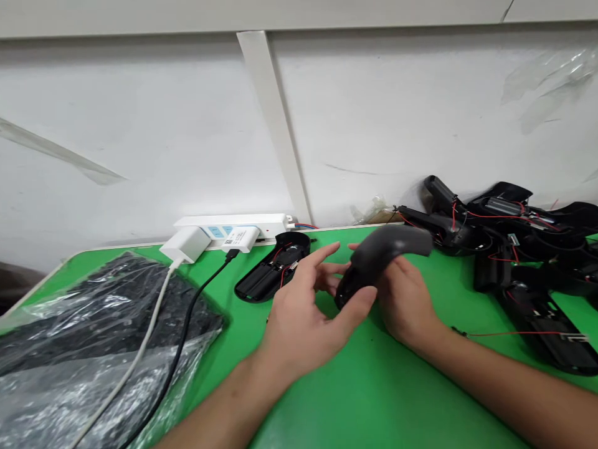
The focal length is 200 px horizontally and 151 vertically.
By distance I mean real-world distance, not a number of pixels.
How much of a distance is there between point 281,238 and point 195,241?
0.480 feet

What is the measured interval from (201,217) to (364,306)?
0.34 m

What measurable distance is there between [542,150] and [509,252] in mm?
254

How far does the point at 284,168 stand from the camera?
0.29m

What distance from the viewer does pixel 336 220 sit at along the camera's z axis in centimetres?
41.1

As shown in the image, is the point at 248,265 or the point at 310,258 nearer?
the point at 310,258

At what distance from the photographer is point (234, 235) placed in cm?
33.6

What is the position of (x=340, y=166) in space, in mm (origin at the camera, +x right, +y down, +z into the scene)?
(66, -119, 299)

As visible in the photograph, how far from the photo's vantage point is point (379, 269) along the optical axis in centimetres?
16.9

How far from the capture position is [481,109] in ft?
0.71

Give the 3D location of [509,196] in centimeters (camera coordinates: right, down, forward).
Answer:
(40.4, -7.2, 30.5)

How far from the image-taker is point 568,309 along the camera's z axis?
19.5 centimetres

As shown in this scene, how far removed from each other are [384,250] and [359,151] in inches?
8.09

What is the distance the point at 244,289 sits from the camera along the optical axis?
28.3 cm

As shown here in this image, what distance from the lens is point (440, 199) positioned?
0.28 metres

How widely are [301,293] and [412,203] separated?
0.32 metres

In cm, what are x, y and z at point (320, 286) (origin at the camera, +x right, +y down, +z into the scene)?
(2.7, 10.0, 23.7)

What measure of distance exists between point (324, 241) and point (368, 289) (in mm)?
191

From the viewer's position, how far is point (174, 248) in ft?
1.10
